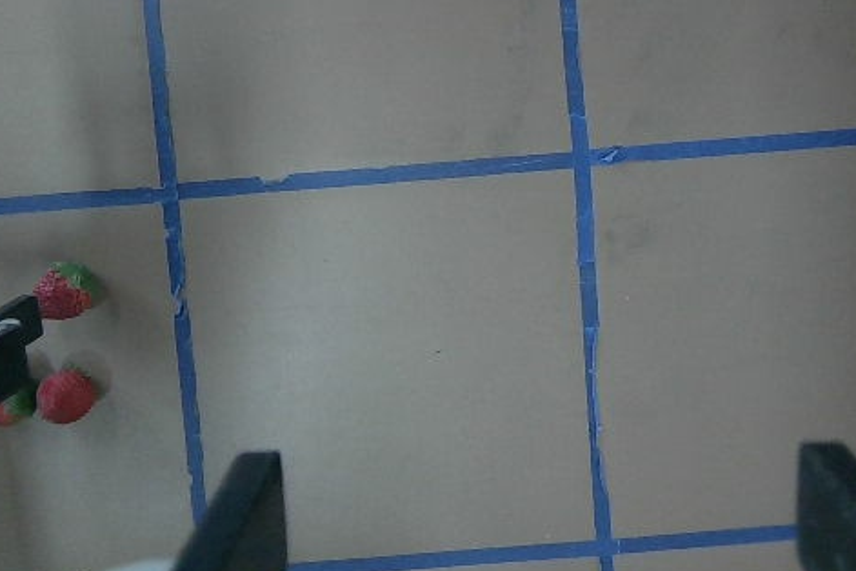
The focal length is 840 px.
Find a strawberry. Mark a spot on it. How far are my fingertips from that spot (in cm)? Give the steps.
Where the fingertips would meet: pixel (535, 467), depth ≈ 16.0 cm
Strawberry: pixel (66, 395), depth ≈ 48.0 cm
Ahead = object depth − fingertip depth = 48.0 − 16.0 = 32.0 cm
Right of the fingertips ≈ -24.3 cm
Down from the fingertips ≈ 7.5 cm
Total distance = √(ahead² + right² + down²) = √(32.0² + (-24.3)² + 7.5²) = 40.9 cm
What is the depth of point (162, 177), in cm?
49.8
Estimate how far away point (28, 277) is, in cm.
50.1
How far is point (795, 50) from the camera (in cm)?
49.6
